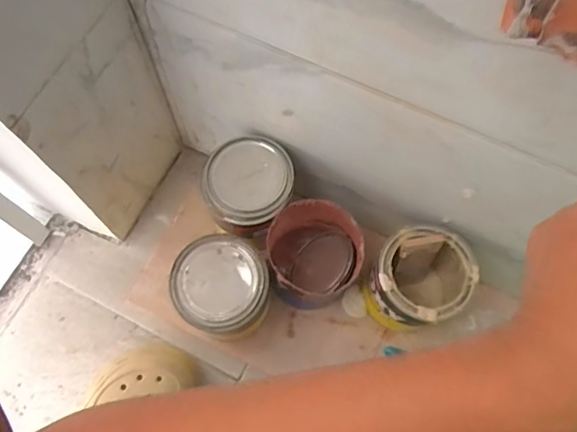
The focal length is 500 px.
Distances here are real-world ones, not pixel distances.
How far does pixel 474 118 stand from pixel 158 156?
421mm

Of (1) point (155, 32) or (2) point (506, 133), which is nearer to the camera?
(2) point (506, 133)

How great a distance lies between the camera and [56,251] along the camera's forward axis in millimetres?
673

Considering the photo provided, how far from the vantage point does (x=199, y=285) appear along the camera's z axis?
1.748 ft

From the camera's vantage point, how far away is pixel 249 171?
0.565m

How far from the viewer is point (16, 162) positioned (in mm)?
604

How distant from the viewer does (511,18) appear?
0.249 meters

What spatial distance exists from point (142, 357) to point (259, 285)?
0.206m

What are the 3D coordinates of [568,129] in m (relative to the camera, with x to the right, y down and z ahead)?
(0.190, -0.059, 0.349)

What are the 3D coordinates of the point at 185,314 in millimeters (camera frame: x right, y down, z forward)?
(-108, 104, 525)

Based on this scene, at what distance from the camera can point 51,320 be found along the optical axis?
2.133 ft

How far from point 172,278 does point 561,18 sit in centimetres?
42.0

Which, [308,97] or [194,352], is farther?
[194,352]

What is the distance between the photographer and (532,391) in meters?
0.201

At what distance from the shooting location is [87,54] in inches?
17.59

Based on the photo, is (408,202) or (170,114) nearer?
(408,202)

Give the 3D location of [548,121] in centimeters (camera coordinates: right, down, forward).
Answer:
(18.0, -6.6, 35.4)

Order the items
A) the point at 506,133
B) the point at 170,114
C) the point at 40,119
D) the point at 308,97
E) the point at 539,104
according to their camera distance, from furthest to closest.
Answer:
the point at 170,114, the point at 308,97, the point at 40,119, the point at 506,133, the point at 539,104

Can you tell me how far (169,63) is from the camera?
54.4cm

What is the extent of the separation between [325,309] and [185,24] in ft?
1.245

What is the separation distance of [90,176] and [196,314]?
0.187m

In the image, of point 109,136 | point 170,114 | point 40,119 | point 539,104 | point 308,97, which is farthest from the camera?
point 170,114

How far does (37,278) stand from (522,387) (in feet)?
2.065
